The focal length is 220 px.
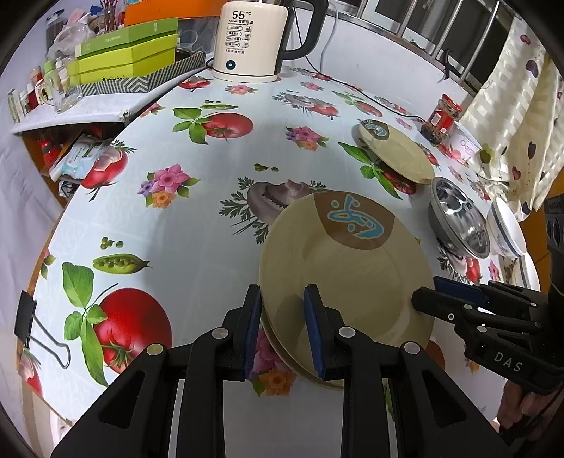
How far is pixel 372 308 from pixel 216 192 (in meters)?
0.16

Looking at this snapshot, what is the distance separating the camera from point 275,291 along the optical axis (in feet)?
0.39

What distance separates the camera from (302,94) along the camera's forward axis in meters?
0.35

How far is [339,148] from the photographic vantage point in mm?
267

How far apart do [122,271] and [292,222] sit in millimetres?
136

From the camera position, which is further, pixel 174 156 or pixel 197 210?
pixel 174 156

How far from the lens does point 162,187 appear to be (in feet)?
0.59

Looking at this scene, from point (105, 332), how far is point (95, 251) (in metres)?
0.07

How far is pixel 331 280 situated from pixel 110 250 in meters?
0.18

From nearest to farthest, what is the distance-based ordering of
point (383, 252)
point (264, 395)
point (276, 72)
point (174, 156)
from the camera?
point (264, 395) → point (383, 252) → point (174, 156) → point (276, 72)

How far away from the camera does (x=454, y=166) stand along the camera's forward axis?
0.39m

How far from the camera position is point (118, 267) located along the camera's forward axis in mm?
134

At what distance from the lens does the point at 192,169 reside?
196mm

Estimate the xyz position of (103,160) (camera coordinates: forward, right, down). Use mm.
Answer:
(177, -205, -88)

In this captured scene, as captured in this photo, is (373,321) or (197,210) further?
(197,210)

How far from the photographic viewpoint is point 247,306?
96 mm

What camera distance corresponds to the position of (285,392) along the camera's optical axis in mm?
118

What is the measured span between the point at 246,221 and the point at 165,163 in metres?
0.11

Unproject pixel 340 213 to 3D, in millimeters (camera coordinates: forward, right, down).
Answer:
(166, 47, -18)

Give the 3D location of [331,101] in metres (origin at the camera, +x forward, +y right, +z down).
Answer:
(0.365, 0.101, -0.271)

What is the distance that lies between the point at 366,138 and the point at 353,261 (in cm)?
20.7

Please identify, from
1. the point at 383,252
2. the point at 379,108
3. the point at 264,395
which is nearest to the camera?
the point at 264,395
